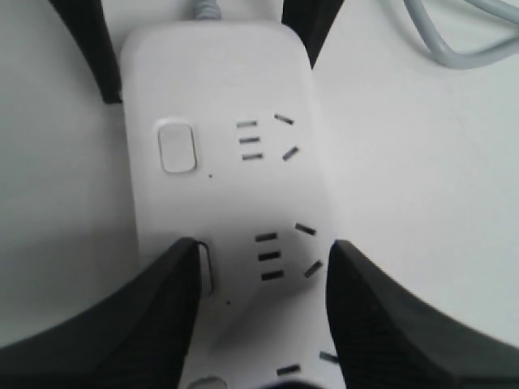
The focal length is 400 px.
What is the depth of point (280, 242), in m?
0.132
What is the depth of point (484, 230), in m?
0.182
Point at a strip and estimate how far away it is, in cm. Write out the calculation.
Position in the image: (220, 81)
Opposite edges: (136, 219), (338, 197)
Size in the image = sqrt((338 - 136)^2 + (219 - 197)^2) = 203 px
True size: about 6.9 cm
Depth = focal length * true size / size in the image = 400 * 6.9 / 203 = 13.6 cm
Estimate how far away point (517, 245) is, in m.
0.184
